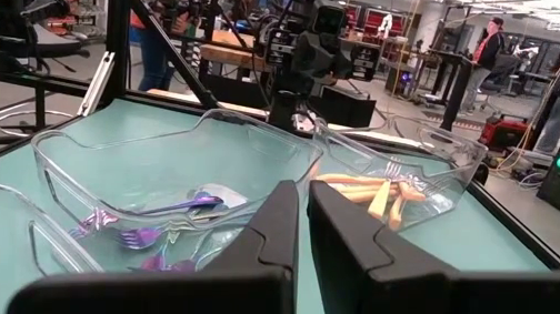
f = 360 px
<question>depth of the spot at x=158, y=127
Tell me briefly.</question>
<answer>The spot at x=158, y=127 sits about 67 centimetres away.</answer>
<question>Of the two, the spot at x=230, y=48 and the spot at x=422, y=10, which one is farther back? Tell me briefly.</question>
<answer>The spot at x=422, y=10 is more distant.</answer>
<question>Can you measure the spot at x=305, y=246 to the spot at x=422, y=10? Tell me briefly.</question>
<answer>About 501 centimetres apart.</answer>
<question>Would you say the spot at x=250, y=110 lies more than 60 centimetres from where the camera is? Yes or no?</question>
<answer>yes</answer>
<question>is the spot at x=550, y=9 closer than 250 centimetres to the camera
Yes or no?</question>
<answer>no</answer>
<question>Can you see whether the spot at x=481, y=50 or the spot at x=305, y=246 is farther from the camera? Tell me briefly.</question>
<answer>The spot at x=481, y=50 sits farther back.</answer>
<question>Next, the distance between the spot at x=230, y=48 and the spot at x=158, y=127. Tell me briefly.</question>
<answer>It's about 166 centimetres.</answer>
